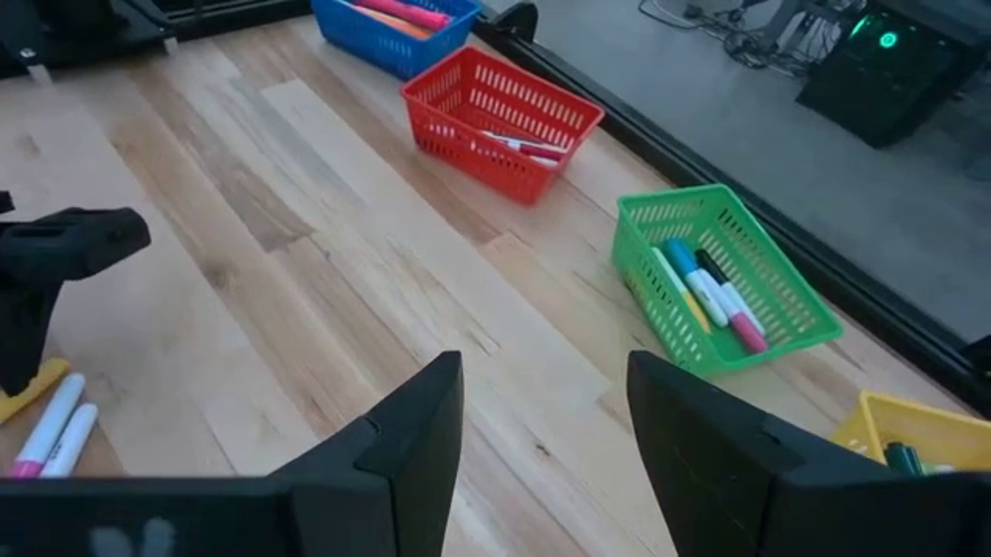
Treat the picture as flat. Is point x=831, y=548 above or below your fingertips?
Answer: In the picture, point x=831, y=548 is below the fingertips.
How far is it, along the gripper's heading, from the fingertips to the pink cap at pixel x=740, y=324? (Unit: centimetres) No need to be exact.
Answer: 26 cm in the pointing direction.
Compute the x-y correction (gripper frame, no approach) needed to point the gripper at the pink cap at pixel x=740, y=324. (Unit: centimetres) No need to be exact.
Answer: To center the pink cap at pixel x=740, y=324 on the tool axis, the gripper moves 18 cm to the right and 11 cm down.
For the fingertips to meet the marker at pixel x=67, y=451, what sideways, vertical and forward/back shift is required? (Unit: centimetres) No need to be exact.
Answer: Approximately 23 cm to the left, 12 cm down and 12 cm forward.
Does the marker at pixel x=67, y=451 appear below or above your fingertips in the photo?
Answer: In the photo, the marker at pixel x=67, y=451 is below the fingertips.
